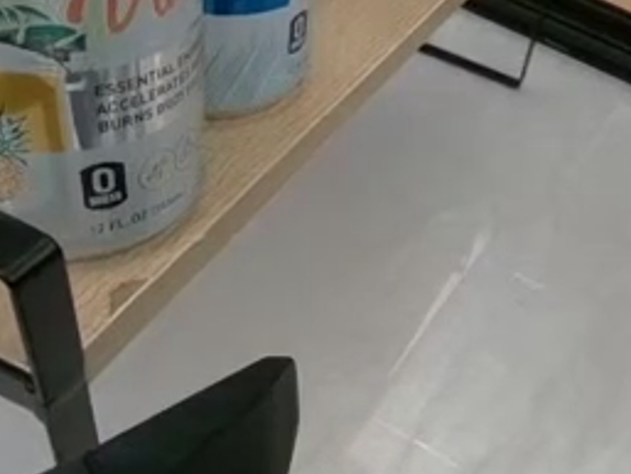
Q1. the depth at the spot at pixel <416, 391>? (Unit: millimetres)
A1. 348

Q2. What's the spatial distance between the spot at pixel <450, 256> and the spot at pixel <77, 87>? (Unit: millimetres)
A2. 285

Q3. Distance between the spot at pixel <379, 151> and the spot at pixel <416, 391> please
(Unit: millimetres)
A3. 168

Q4. How far away from the viewer does the spot at pixel <548, 217> sit? (Unit: millimetres)
A4. 438

Q5. distance camera the spot at pixel <546, 133>
(Unit: millimetres)
A5. 495

